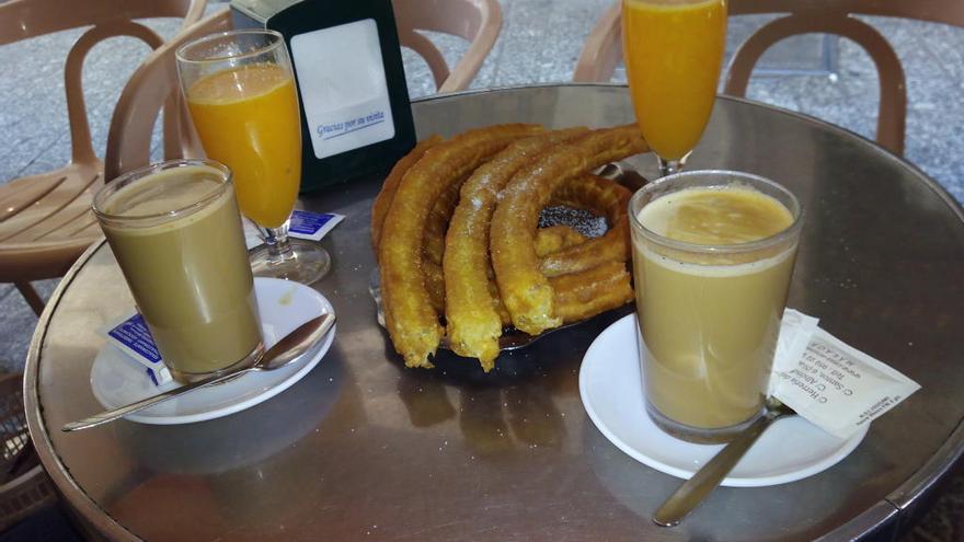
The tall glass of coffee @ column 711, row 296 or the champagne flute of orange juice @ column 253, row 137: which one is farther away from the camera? The champagne flute of orange juice.
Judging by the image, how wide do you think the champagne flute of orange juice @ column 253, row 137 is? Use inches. Around 2.3 inches.
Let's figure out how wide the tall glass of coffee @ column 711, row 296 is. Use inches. Around 2.8 inches.
